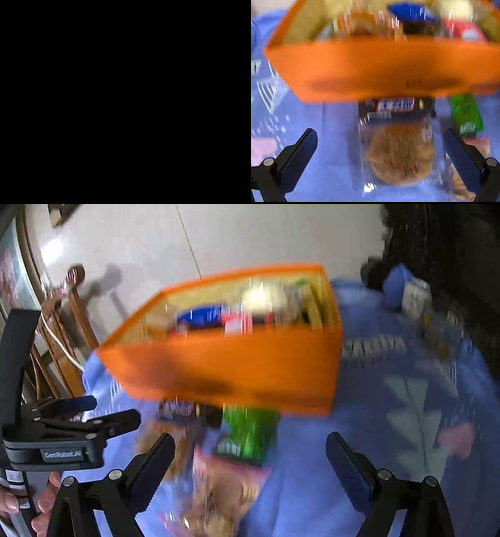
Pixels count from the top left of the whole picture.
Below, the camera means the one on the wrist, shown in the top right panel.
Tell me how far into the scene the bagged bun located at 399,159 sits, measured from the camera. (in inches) 6.1 inches
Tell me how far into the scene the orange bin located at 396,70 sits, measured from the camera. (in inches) 5.9 inches
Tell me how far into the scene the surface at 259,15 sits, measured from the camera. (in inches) 11.7 inches
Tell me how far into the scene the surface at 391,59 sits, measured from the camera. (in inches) 5.2 inches
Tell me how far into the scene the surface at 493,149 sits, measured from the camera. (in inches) 6.9 inches
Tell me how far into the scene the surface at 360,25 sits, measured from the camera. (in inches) 6.3 inches
